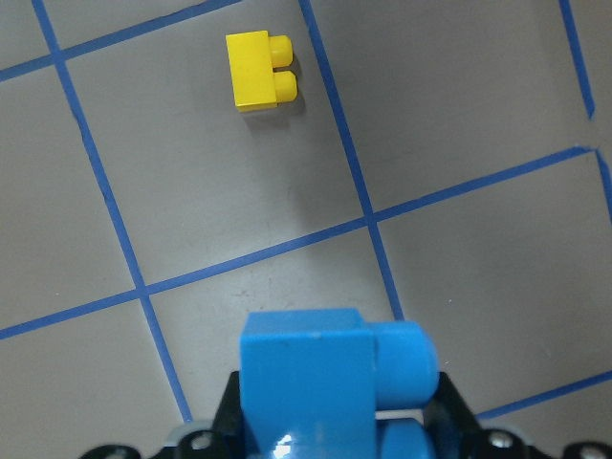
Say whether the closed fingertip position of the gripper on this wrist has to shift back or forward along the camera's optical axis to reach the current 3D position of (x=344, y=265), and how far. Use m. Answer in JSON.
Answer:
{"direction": "forward", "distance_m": 0.288}

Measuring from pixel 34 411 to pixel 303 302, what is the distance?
0.301 meters

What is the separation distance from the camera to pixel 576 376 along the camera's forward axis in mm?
468

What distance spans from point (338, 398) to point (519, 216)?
39.0 centimetres

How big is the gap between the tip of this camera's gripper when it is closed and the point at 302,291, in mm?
291

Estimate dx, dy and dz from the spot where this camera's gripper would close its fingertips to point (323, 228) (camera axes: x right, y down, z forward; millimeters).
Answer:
(3, -61, 284)

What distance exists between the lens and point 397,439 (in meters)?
0.131

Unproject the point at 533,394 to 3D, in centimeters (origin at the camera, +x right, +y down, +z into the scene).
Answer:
(23.8, 17.3, 46.9)

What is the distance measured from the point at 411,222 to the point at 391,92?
0.423 ft

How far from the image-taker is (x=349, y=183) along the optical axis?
44.0cm

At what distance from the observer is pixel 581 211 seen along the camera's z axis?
0.449m

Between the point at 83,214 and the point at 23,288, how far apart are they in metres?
0.098

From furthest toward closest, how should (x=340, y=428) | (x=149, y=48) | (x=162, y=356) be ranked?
(x=162, y=356) > (x=149, y=48) > (x=340, y=428)

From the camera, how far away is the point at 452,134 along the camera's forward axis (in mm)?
437

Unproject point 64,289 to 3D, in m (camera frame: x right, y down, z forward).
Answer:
(-0.245, 0.058, 0.445)

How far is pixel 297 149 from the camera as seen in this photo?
1.426 ft

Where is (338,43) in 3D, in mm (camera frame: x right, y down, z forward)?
(29, -180, 425)

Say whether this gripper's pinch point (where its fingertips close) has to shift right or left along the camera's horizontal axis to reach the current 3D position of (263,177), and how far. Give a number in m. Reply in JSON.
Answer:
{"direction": "left", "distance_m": 0.057}

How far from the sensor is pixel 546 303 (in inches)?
18.05

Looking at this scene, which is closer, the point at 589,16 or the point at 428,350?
the point at 428,350

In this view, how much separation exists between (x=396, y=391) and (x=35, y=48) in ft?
1.514

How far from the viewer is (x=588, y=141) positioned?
1.448ft

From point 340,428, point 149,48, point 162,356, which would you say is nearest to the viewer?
point 340,428

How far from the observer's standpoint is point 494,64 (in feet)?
1.413

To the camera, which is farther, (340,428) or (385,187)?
(385,187)

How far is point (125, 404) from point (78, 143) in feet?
0.878

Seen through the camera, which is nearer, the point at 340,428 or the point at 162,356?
the point at 340,428
